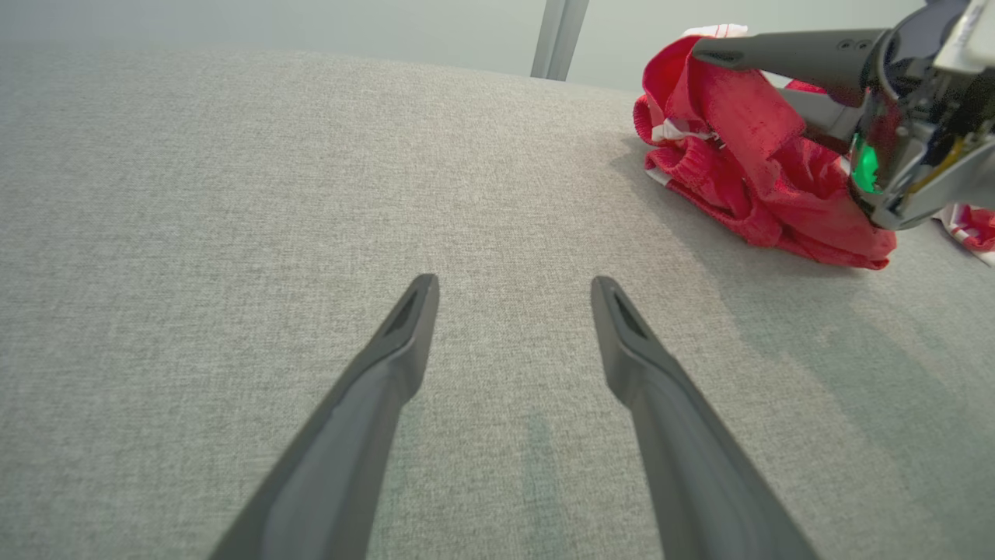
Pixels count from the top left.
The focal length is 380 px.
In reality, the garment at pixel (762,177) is 69 millimeters wide.
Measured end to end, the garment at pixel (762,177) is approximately 175 millimeters.
